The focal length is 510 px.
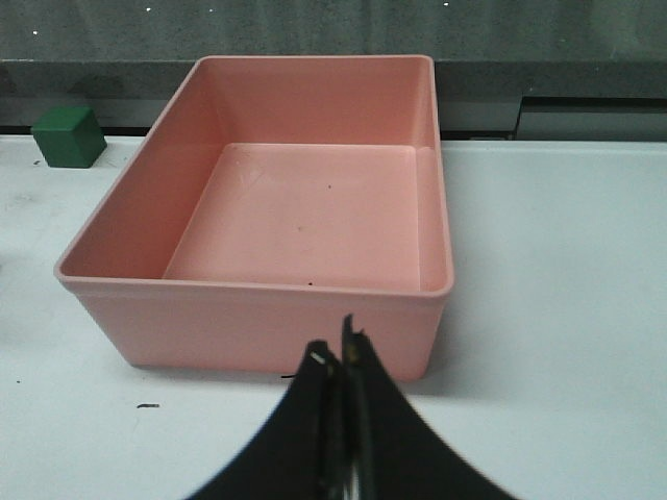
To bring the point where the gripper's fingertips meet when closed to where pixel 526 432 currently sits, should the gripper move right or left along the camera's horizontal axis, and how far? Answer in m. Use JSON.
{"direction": "right", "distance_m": 0.122}

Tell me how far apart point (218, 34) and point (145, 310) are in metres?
0.388

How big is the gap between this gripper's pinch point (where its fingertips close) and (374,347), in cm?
21.5

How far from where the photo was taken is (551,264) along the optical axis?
0.436 meters

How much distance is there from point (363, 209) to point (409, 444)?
426 millimetres

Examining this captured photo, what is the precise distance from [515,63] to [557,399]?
331mm

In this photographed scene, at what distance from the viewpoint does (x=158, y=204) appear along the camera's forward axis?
1.418 feet

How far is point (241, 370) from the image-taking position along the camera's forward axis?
365mm

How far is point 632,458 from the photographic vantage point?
314mm

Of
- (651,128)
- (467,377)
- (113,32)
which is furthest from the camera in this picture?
(113,32)

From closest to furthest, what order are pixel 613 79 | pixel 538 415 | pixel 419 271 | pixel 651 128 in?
pixel 538 415 → pixel 419 271 → pixel 613 79 → pixel 651 128

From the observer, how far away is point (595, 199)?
0.495 m

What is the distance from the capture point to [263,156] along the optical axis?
1.866 feet

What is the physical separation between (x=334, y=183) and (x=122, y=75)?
0.860 ft

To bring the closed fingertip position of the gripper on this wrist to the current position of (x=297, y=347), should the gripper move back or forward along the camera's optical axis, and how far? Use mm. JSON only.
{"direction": "forward", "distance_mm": 219}

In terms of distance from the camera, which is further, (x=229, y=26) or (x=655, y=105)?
(x=229, y=26)

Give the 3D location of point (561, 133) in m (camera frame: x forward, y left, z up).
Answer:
(0.577, -0.258, 0.116)

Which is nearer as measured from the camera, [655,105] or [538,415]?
[538,415]

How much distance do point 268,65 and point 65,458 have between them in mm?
386

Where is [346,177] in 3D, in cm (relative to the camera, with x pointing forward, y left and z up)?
(53.4, -1.7, 6.3)

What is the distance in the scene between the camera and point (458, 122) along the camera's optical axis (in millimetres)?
581

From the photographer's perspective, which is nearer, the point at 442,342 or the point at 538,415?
the point at 538,415

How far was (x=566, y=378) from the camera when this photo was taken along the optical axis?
1.168 ft

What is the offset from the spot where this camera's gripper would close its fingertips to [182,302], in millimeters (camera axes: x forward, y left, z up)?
(194, 92, -7)

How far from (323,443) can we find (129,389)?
0.330 m

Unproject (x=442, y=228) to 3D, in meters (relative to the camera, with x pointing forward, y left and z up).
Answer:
(0.319, -0.070, 0.006)

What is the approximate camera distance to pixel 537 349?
374 millimetres
